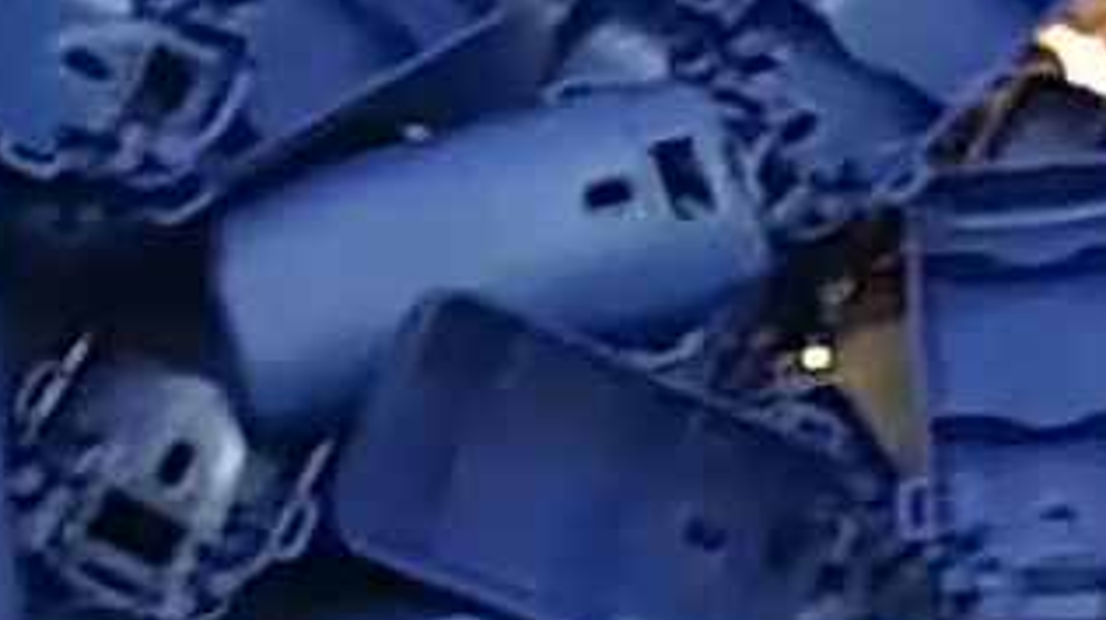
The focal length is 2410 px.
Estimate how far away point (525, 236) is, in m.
0.404
